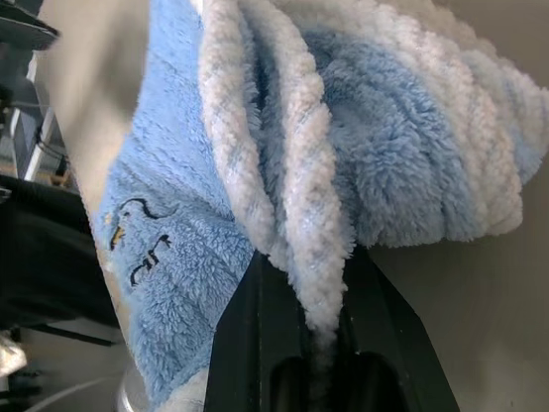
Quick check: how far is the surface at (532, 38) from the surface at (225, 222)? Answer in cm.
7.9 centimetres.
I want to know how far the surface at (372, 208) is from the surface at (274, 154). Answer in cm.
2.0 centimetres.
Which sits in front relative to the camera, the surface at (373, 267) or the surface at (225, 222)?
The surface at (373, 267).
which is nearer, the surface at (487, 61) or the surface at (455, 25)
The surface at (487, 61).
